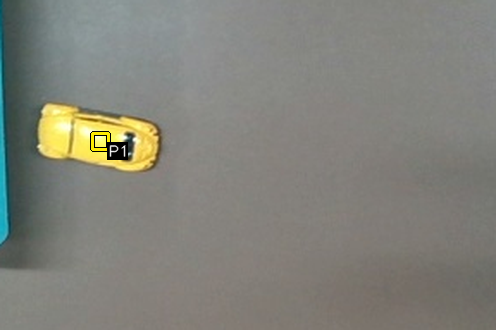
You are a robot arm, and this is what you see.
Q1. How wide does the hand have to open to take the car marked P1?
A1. 4.5 centimetres

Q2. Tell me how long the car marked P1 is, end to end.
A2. 10.6 centimetres

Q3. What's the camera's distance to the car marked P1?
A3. 57.4 centimetres

